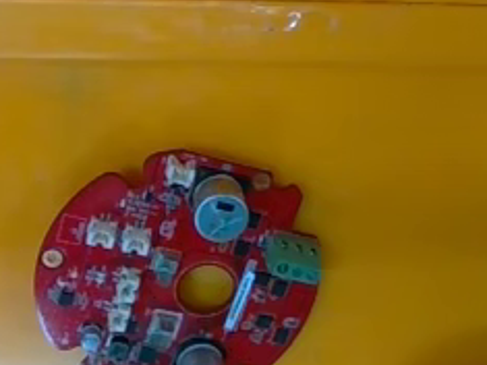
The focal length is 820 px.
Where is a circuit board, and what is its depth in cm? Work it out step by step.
Position in the image: (112, 272)
Endpoints: (39, 318), (302, 234)
Span in pixels = √((302 − 39)² + (318 − 234)²) = 276 px
Actual span ≈ 8.9 cm
Distance from the camera = focal length × actual span ÷ span in pixels = 820 × 8.9 ÷ 276 = 26.4 cm
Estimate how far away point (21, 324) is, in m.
0.277
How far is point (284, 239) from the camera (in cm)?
26.5
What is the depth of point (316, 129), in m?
0.262
